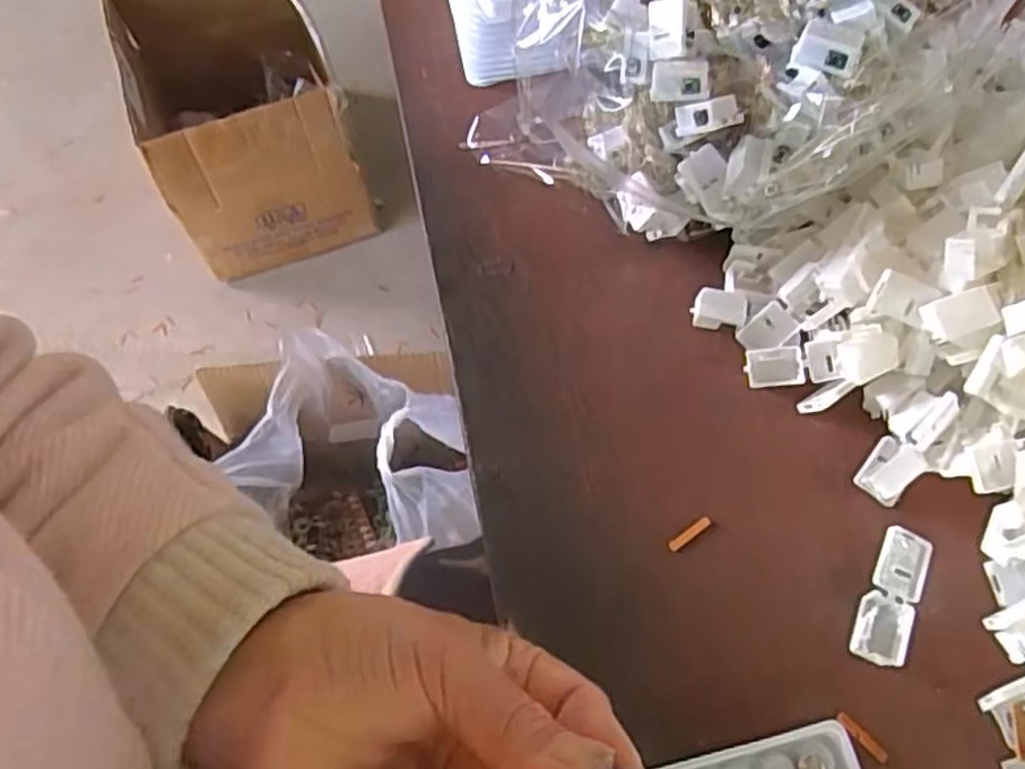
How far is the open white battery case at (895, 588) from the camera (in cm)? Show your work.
Edges: (908, 529), (874, 666)
Actual span ≈ 5.9 cm
Span in pixels = √((908 - 874)² + (666 - 529)²) = 141 px
Focal length ≈ 770 px
Depth = focal length × actual span / span in pixels = 770 × 5.9 / 141 = 32.2 cm
